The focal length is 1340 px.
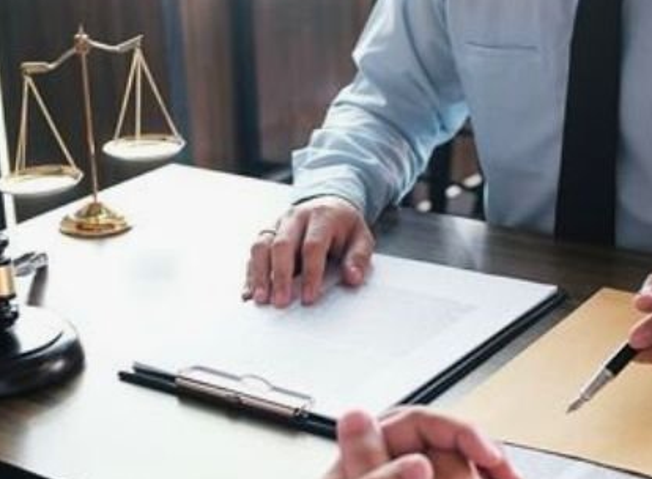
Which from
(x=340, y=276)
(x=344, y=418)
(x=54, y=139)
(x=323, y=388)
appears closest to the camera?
(x=344, y=418)

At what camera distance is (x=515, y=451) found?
1.08 meters

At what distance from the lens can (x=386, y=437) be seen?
38.7 inches

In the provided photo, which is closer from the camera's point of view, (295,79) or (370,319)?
(370,319)

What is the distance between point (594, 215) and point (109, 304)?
628 millimetres

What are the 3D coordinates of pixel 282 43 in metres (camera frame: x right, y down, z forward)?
(-0.10, -0.44, 3.05)

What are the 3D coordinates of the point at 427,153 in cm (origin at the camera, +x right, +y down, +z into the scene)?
(14, -12, 191)

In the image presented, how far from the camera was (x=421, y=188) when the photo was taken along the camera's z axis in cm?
361

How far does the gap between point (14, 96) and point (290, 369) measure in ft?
6.16

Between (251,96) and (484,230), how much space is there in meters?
1.44

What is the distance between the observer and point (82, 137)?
2.86m

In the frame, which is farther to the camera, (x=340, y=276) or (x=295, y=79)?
(x=295, y=79)

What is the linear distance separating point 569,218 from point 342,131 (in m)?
0.32

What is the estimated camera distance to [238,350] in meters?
1.28

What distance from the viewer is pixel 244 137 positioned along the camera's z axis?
3.00m

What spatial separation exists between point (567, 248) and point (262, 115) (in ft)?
5.21

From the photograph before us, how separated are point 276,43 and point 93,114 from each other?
1.52ft

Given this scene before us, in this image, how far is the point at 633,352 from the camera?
1.15 meters

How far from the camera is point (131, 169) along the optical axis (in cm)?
286

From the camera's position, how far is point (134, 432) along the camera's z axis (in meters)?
1.15

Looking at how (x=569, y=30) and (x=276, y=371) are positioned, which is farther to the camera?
(x=569, y=30)

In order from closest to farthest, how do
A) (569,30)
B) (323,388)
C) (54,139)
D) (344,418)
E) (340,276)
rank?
(344,418)
(323,388)
(340,276)
(569,30)
(54,139)

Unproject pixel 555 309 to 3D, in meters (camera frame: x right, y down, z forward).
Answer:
(0.23, 0.07, 1.36)
